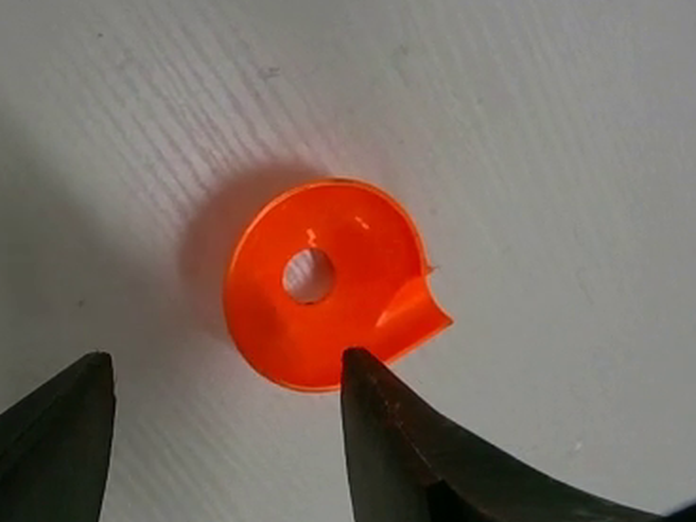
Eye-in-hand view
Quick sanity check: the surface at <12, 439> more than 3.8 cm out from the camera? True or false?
true
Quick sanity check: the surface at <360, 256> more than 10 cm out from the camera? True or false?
true
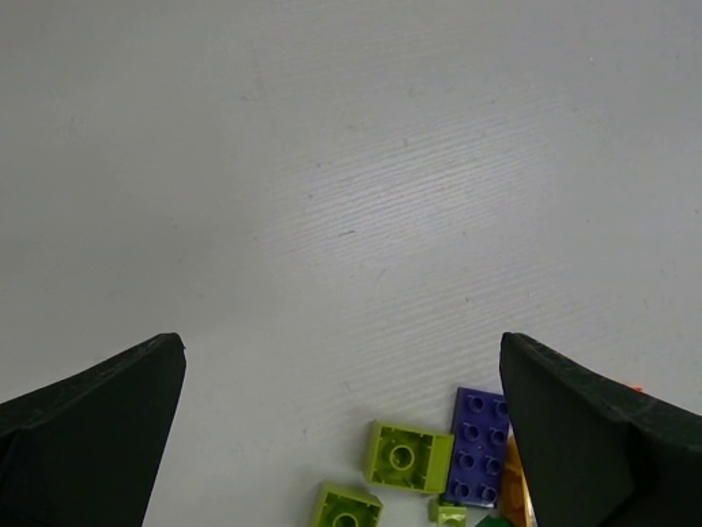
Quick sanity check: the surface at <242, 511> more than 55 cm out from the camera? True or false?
false
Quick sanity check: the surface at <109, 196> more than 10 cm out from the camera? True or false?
true
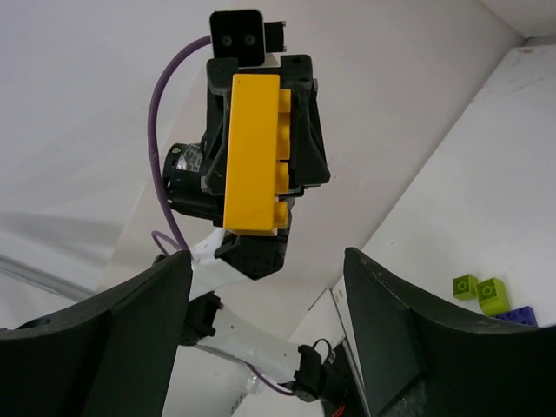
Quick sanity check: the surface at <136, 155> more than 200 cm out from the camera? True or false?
false
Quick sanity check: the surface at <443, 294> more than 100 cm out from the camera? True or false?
false
